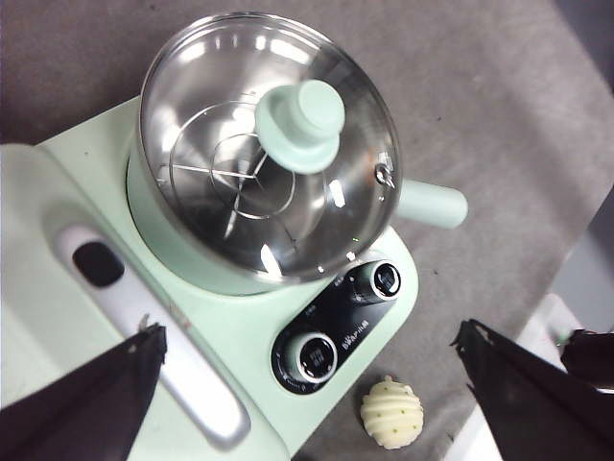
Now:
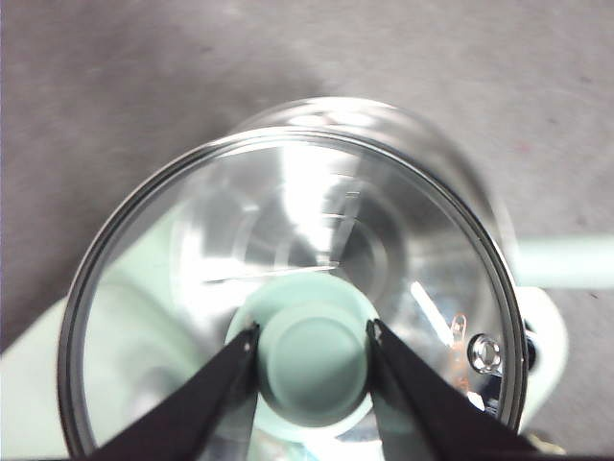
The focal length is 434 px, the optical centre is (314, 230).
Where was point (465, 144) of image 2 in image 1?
hidden
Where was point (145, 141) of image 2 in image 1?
[79, 63]
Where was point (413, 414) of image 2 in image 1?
on the gripper
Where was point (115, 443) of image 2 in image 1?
on the gripper
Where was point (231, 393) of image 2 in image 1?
on the gripper
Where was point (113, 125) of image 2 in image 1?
[50, 41]
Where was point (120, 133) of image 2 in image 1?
[55, 49]
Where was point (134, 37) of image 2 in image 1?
out of view
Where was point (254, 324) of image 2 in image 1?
moved
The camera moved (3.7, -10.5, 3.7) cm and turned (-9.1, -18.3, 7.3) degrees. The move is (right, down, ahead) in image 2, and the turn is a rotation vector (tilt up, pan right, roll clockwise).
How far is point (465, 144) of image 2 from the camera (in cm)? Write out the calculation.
In image 1: hidden, so can't triangulate
Depth ≈ 36.4 cm
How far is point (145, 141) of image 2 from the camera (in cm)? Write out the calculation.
In image 1: (79, 63)
Lens distortion: small
With the camera's turn undone = (79, 63) rotated by (9.1, 18.3, -7.3) degrees = (205, 26)
Parallax in y = 26 − 141 = -115 px
Pixels from centre = 26 − 230 = -204 px
Depth = (focal length × move down − pixels from centre × move ahead) ÷ parallax = (434 × (-10.5) − (-204) × 3.7) ÷ (-115) = (-4557 − (-754.8)) ÷ (-115) = -3802.2 ÷ (-115) = 33.1 cm
